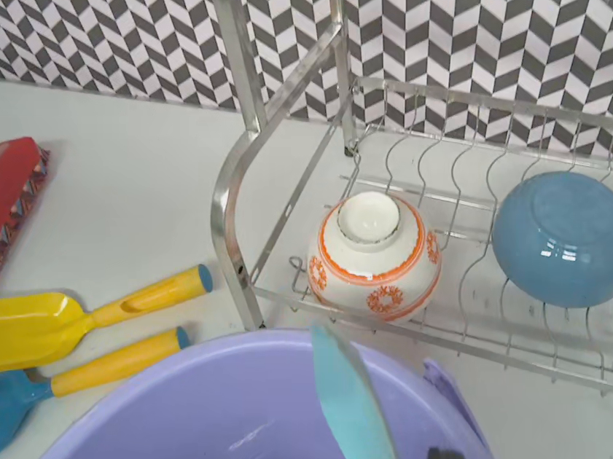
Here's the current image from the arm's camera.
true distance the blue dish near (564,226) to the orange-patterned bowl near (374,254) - 144 millimetres
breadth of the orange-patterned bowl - 98 millimetres
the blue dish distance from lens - 368 millimetres
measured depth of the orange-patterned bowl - 352 millimetres
